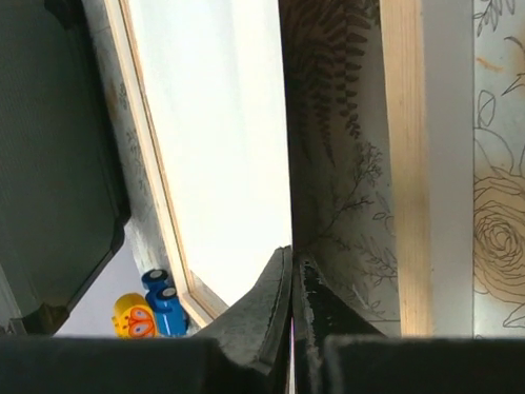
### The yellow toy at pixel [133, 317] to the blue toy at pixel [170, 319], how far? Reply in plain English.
The straight-line distance between the yellow toy at pixel [133, 317] and the blue toy at pixel [170, 319] is 4 cm.

